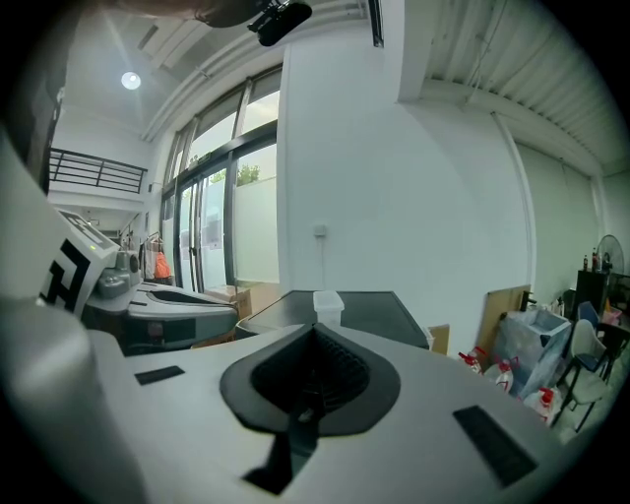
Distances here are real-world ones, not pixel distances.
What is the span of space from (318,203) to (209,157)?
2178 millimetres

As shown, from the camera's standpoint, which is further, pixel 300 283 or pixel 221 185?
pixel 221 185

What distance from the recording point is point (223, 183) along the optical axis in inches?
73.14

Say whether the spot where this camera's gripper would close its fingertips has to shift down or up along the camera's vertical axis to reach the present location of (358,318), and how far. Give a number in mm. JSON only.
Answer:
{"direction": "down", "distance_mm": 189}

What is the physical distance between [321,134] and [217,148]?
6.117 ft

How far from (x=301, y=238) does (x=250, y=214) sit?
0.93 meters

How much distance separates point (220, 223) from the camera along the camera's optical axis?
187.9cm

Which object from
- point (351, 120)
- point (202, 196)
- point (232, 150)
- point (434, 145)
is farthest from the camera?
point (202, 196)

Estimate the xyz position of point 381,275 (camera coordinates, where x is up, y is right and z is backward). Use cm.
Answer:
(-17.4, 48.5, -102.6)

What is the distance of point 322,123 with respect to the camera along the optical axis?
109.6 centimetres

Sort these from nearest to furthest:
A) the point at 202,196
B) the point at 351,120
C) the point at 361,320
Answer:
1. the point at 361,320
2. the point at 351,120
3. the point at 202,196

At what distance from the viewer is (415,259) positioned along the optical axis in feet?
3.11

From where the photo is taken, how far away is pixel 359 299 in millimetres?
691

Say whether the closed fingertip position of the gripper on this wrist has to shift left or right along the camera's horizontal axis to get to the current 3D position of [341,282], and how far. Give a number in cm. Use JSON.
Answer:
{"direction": "right", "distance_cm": 20.7}

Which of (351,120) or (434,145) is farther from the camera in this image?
(351,120)

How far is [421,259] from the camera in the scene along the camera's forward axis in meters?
0.93

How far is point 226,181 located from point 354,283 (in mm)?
2068

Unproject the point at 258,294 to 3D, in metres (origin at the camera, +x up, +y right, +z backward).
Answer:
(-0.528, -0.686, -1.701)

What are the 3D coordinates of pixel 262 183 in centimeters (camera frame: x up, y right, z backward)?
(82.5, -64.0, -166.3)

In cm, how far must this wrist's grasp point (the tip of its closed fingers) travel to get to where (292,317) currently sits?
48.5

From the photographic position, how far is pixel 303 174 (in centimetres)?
117.1

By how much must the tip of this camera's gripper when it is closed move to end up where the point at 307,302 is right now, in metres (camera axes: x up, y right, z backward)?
(-0.198, -0.029, -0.595)

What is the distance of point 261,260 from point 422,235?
1.59 metres

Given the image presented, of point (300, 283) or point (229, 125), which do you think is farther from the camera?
point (229, 125)

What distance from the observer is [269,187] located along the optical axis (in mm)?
1628

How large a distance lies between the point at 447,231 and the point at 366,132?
1.00m

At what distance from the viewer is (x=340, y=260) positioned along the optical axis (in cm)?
111.3
